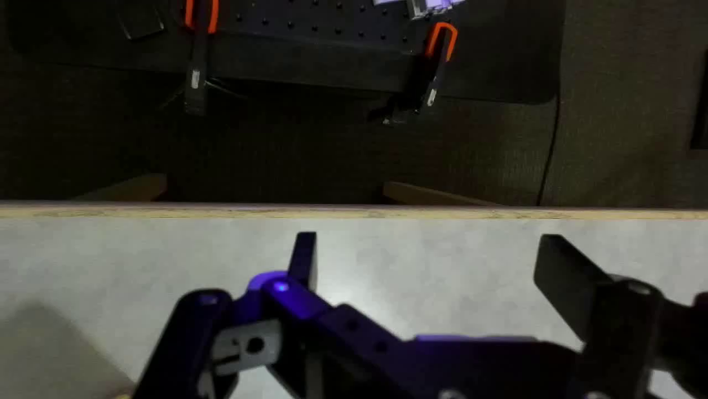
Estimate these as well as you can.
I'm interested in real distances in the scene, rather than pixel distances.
Query: Kindly provide the distance between the point at (435, 150) and the point at (67, 254). Roughly is fine. Answer in a sentence.
Result: The Euclidean distance from the point at (435, 150) to the point at (67, 254) measures 44 in.
Query: Give me the depth of the point at (297, 43). Roughly is fine. Answer in a sentence.
Result: The z-distance from the camera to the point at (297, 43) is 17 in.
Query: Where along the depth axis is the point at (235, 148), counting from the camera? Roughly is fine. Answer in a sentence.
Result: From the lens, the point at (235, 148) is about 47 in away.
Query: Which lies at a shorter distance from the camera: the point at (442, 233) or the point at (67, 254)? Answer in a sentence.
Result: Checking the point at (442, 233) against the point at (67, 254), the one with less depth is the point at (67, 254).
Query: What's the distance from my viewpoint to the point at (249, 126)? Roughly is fine. Answer in a sentence.
Result: In camera coordinates, the point at (249, 126) has a depth of 47 in.
Query: How far is the point at (297, 43) located from the point at (249, 126)? Roughly is fine. Reply in plain English.
Result: Straight-line distance, the point at (297, 43) to the point at (249, 126): 32 in.
